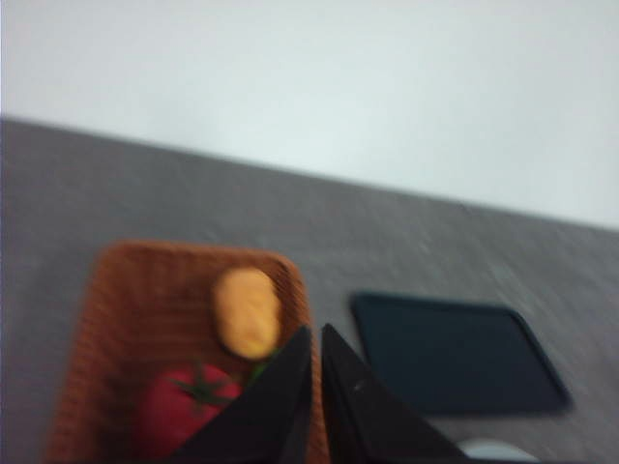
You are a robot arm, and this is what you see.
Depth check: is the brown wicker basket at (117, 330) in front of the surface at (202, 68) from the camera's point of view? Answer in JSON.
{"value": true}
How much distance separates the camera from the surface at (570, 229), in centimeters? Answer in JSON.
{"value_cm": 93.4}
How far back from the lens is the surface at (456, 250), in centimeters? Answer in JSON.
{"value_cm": 72.7}
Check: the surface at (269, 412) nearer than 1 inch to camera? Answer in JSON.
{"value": false}
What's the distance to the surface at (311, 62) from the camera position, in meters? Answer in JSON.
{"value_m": 0.629}
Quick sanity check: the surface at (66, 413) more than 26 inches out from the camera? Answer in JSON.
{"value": false}
